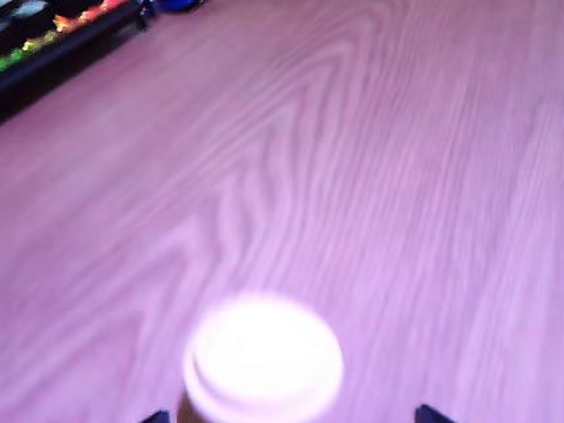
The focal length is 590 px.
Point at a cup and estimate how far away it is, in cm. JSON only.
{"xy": [264, 365], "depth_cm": 13.2}
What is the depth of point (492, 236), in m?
0.222
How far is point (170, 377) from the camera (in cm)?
18.0
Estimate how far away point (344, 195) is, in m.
0.241
